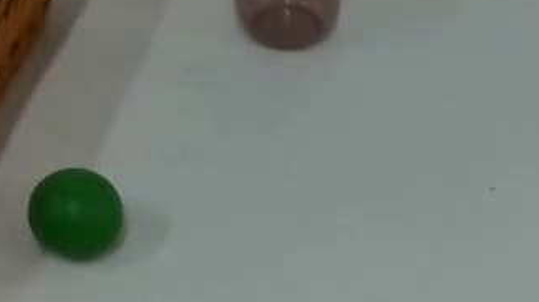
Measured across, the ball comes to 1.7 inches.
